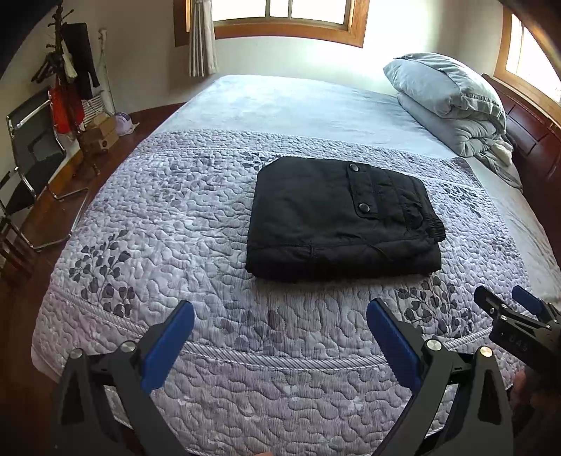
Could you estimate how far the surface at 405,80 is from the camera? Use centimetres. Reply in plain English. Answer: Its depth is about 84.3 cm.
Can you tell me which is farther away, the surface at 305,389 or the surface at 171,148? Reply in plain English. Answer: The farther one is the surface at 171,148.
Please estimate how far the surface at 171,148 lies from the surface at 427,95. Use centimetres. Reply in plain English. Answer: Somewhere around 119.1 cm.
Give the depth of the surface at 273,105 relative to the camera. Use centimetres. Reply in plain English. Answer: Depth: 83.0 cm.
